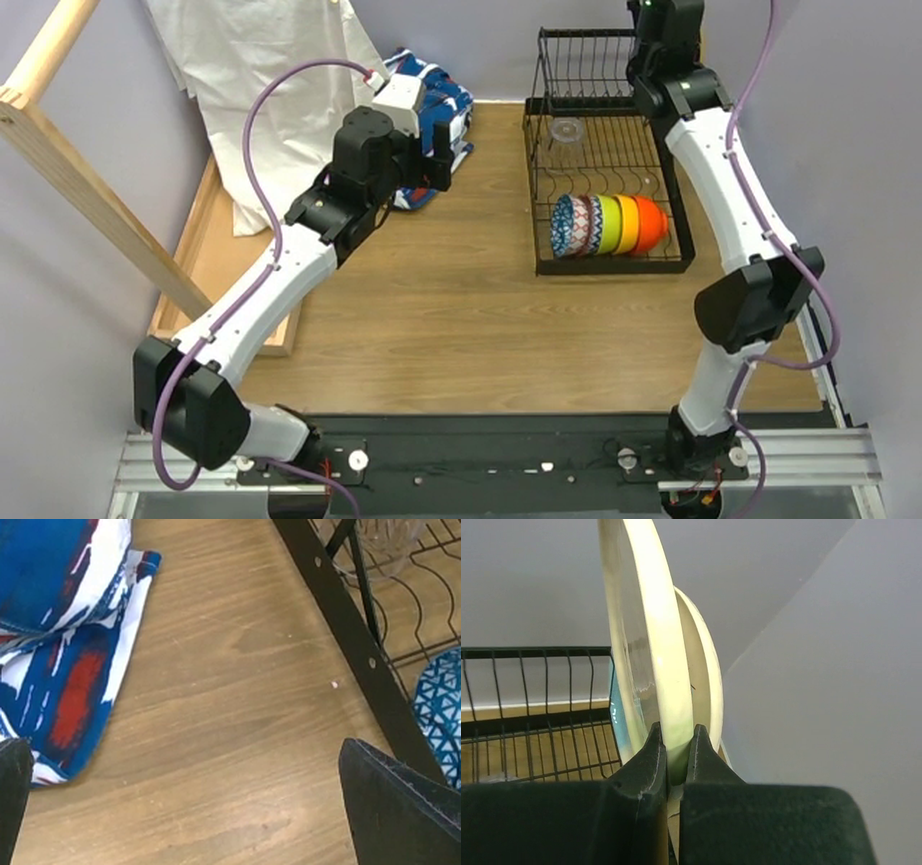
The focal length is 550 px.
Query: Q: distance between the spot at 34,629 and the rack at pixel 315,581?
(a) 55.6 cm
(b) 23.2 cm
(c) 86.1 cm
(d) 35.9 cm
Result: (b)
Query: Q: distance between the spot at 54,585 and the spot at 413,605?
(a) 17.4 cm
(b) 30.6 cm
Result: (b)
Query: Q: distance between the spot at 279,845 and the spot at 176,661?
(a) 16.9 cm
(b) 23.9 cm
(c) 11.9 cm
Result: (a)
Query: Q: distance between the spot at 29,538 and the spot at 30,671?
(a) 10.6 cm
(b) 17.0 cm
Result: (a)
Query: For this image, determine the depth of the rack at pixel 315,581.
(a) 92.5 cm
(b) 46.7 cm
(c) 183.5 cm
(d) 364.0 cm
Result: (b)
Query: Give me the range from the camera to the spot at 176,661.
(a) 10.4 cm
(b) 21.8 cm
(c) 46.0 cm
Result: (c)
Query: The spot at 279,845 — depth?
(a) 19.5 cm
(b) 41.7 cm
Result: (b)
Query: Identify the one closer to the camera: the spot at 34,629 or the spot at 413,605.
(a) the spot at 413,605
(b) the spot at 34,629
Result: (b)
